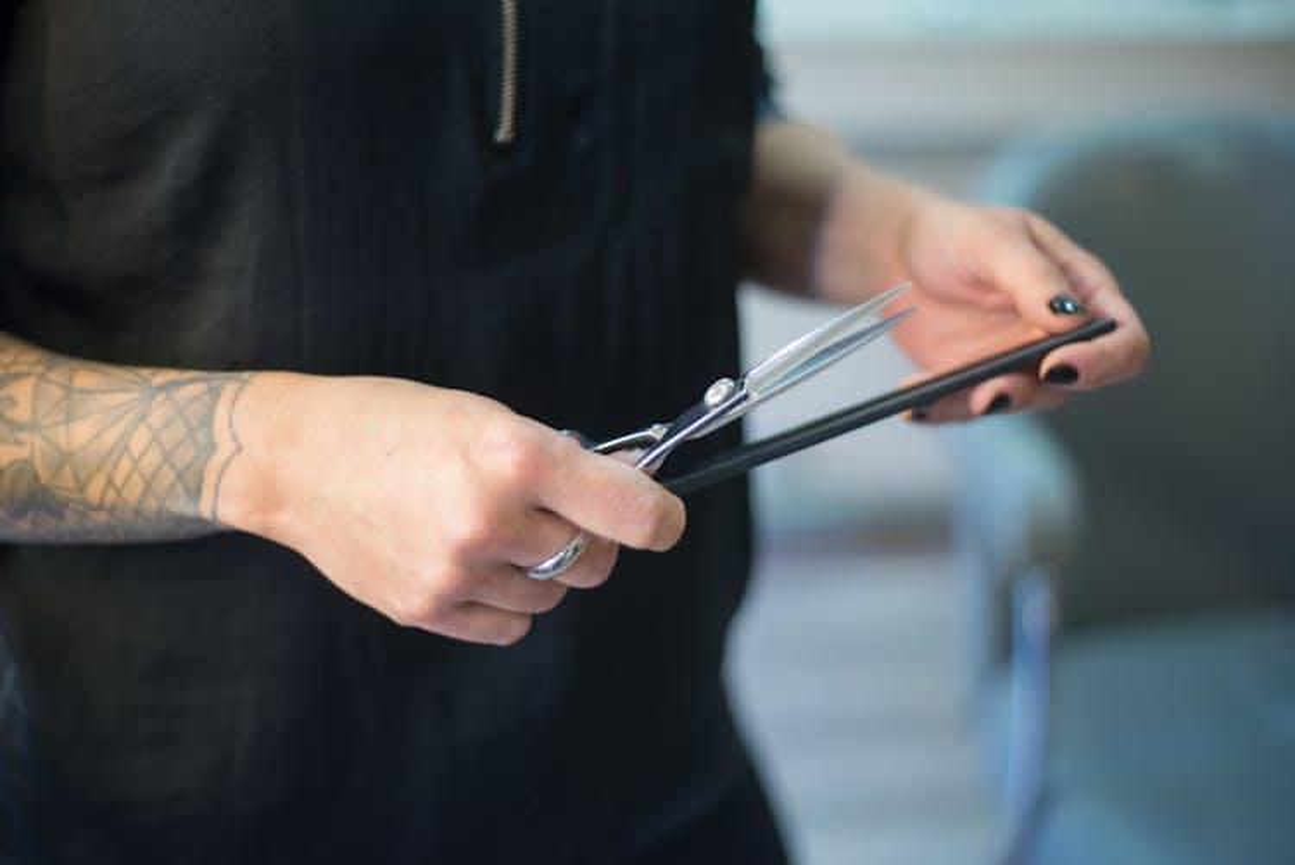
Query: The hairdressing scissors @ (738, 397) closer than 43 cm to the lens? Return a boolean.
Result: false
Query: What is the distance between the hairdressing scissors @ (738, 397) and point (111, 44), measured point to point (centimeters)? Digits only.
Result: 22.5
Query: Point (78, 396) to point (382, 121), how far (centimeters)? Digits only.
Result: 13.1
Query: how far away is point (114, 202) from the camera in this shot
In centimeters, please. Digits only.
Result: 66.8
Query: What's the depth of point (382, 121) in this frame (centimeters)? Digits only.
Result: 67.7
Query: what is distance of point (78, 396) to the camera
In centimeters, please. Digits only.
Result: 65.8
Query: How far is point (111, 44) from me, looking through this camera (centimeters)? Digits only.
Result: 65.2
